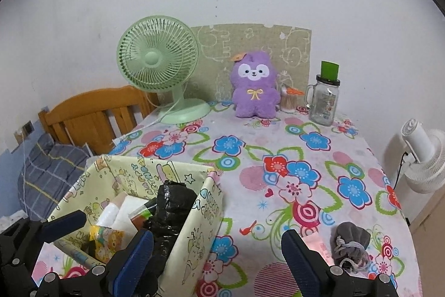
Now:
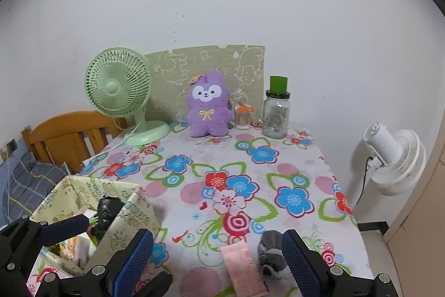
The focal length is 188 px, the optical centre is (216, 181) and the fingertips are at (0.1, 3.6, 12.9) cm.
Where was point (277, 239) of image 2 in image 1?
[353, 231]
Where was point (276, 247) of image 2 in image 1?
[354, 239]
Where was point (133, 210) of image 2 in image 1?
[209, 199]
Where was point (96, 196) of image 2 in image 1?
[143, 180]
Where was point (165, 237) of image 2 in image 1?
[230, 228]
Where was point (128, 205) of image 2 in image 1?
[204, 193]
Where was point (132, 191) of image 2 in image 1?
[202, 175]
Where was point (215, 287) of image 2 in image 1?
[293, 285]
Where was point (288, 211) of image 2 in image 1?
[351, 202]
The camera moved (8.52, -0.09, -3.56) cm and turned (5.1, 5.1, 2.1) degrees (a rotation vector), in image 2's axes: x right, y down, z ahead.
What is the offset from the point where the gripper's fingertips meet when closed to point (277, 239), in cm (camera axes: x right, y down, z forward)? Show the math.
In image 1: (353, 231)
Lens distortion: too large to triangulate
Depth ≈ 23.9 cm
Right of the camera ≈ 8.3 cm
Down from the camera ≈ 7.9 cm
From the fingertips = (right, down, depth) - fingertips = (8.3, 7.9, 23.9) - (0.1, 3.6, 12.9) = (8.2, 4.3, 11.0) cm
Is that point where the fingertips would close? no
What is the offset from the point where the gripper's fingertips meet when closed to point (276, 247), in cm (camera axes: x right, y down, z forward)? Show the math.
In image 1: (354, 239)
Lens distortion: too large to triangulate
Depth ≈ 22.9 cm
Right of the camera ≈ 7.9 cm
Down from the camera ≈ 8.7 cm
From the fingertips = (right, down, depth) - fingertips = (7.9, 8.7, 22.9) - (0.1, 3.6, 12.9) = (7.8, 5.1, 10.0) cm
Is that point where the fingertips would close? no
